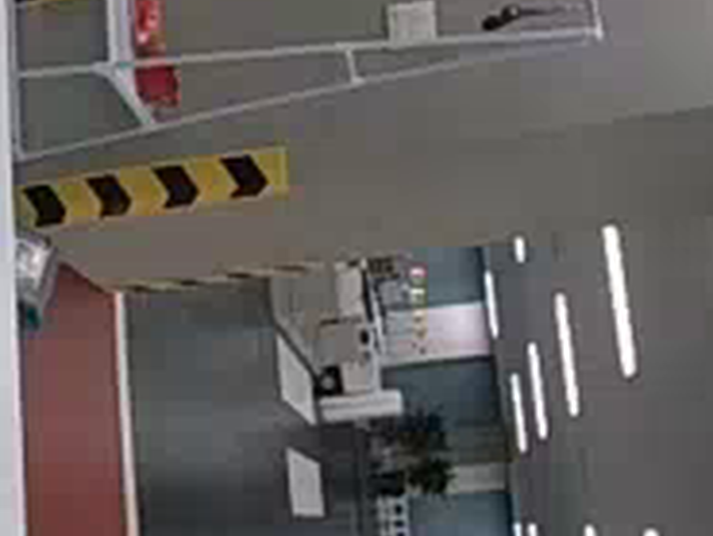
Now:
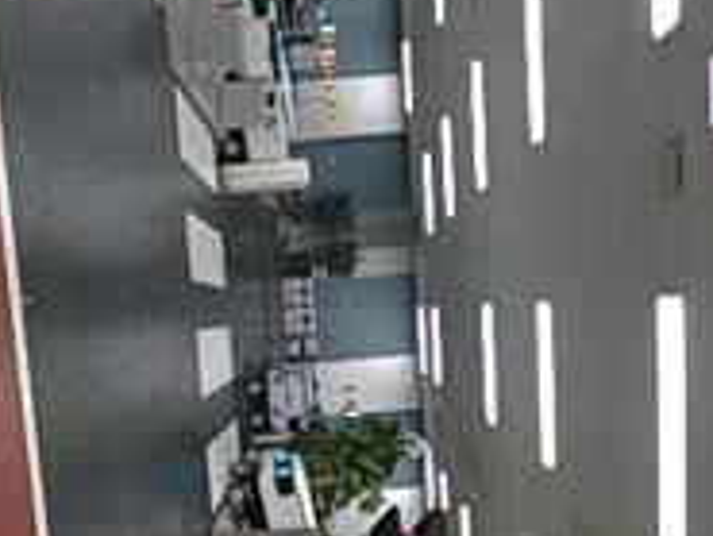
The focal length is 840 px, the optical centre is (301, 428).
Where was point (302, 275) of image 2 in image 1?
[396, 494]
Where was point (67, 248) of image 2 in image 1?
[179, 488]
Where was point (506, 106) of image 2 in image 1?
[595, 339]
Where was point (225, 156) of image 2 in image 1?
[321, 389]
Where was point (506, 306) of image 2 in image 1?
[611, 533]
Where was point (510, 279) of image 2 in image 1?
[615, 509]
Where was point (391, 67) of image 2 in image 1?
[475, 295]
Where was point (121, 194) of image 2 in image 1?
[229, 440]
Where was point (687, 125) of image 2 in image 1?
out of view
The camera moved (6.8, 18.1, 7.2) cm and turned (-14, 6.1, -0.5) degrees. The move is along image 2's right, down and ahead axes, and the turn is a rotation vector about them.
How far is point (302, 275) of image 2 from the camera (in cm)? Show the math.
In image 1: (396, 494)
Lens distortion: small
Without the rotation = (396, 494) rotated by (14, -6.1, 0.5) degrees = (307, 288)
Disparity in y = 288 − 275 = 13 px
Pixels from centre = 288 − 428 = -140 px
Depth = (focal length × move down − pixels from centre × move ahead) / disparity = (840 × 18.1 − (-140) × 7.2) / 13 = (15204 − (-1008)) / 13 = 16212 / 13 = 1247.1 cm
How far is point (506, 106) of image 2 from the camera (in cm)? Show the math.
In image 1: (595, 339)
Lens distortion: small
Without the rotation = (595, 339) rotated by (14, -6.1, 0.5) degrees = (513, 130)
Disparity in y = 130 − 106 = 24 px
Pixels from centre = 130 − 428 = -298 px
Depth = (focal length × move down − pixels from centre × move ahead) / disparity = (840 × 18.1 − (-298) × 7.2) / 24 = (15204 − (-2145.6)) / 24 = 17349.6 / 24 = 722.9 cm
